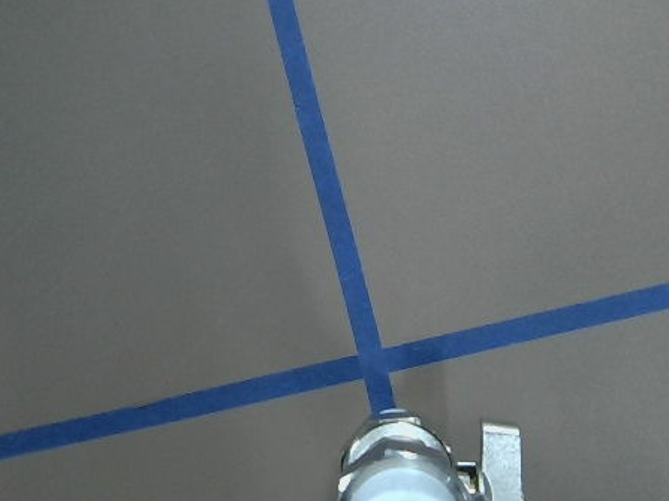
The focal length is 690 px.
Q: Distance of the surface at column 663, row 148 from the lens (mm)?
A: Approximately 268 millimetres
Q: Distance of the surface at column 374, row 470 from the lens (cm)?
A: Approximately 20.6 centimetres
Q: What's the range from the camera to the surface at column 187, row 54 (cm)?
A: Approximately 28.3 centimetres
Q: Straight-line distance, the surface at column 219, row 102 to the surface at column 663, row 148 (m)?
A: Approximately 0.178 metres
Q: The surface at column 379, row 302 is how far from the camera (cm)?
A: Approximately 27.7 centimetres
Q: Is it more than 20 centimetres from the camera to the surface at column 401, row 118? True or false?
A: True
